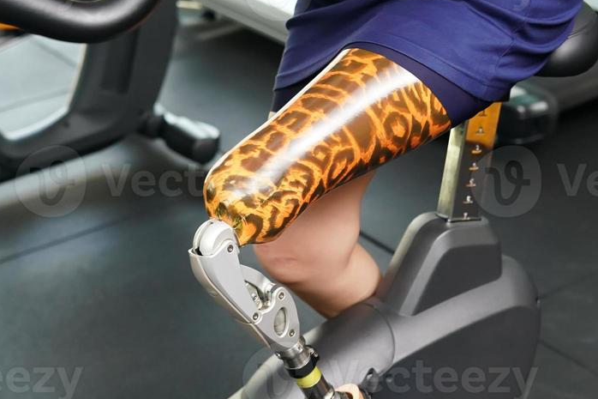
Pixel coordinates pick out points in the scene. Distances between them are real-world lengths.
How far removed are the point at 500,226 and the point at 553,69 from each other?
121 centimetres

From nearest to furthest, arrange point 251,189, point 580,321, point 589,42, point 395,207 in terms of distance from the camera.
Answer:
point 251,189 → point 589,42 → point 580,321 → point 395,207

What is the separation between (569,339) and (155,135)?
1236mm

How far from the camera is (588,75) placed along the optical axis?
9.83 ft

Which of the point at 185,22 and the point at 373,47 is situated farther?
the point at 185,22

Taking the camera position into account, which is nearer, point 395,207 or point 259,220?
point 259,220

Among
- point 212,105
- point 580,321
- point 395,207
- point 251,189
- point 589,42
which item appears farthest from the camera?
point 212,105

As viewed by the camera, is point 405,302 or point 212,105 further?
point 212,105

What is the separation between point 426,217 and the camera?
5.41 feet

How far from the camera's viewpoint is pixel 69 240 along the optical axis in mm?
2733

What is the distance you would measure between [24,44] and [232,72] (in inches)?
28.8

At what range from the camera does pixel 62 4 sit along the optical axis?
105 cm

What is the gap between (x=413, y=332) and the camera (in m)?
1.58

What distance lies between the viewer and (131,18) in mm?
1076

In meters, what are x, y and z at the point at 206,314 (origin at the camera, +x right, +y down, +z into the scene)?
(-0.19, 0.24, 2.44)

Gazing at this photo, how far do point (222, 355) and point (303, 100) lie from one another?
105 cm

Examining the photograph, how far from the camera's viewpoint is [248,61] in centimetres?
362

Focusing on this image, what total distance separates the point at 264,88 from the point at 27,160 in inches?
33.2

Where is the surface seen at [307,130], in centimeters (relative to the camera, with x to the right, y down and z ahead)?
(1, -8, 134)

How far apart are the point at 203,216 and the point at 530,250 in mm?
774

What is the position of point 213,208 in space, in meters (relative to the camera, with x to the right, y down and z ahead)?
(-0.09, 0.01, 1.30)

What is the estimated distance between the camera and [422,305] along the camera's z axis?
5.26ft

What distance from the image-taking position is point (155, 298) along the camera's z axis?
2506 mm
